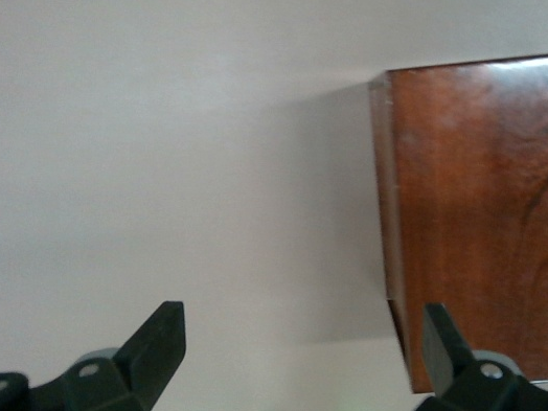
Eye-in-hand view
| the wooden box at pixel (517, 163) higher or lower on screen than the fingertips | Higher |
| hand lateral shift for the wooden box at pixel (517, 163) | 195 millimetres right |
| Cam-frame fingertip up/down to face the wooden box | Up |
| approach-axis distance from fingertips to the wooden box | 237 millimetres |
